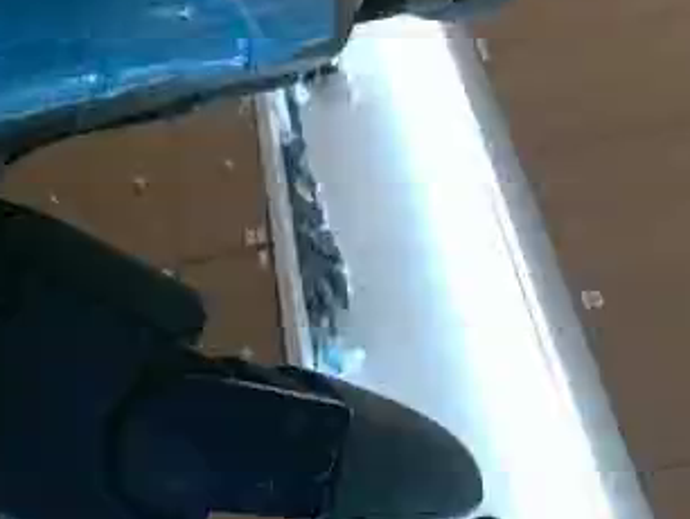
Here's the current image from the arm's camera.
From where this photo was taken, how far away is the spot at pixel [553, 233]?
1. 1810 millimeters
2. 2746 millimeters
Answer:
2
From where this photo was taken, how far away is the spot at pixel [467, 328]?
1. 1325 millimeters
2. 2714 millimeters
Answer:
2
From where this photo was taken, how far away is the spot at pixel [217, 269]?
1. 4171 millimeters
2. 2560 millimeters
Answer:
2
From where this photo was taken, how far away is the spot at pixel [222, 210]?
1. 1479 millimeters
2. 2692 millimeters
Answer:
2
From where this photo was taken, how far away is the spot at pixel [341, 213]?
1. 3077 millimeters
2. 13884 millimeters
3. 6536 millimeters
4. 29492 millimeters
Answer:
1
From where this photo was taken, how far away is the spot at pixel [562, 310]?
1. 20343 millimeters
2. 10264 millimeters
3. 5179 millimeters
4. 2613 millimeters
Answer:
4
